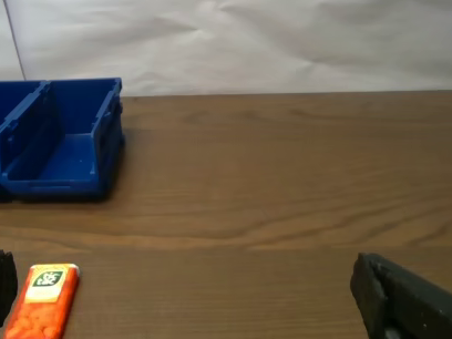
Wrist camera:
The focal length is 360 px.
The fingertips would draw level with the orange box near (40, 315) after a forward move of 3 inches.
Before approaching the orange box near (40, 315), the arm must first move 4 inches left and 6 inches down.
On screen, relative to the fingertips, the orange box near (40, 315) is lower.
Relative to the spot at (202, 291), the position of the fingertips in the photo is higher.
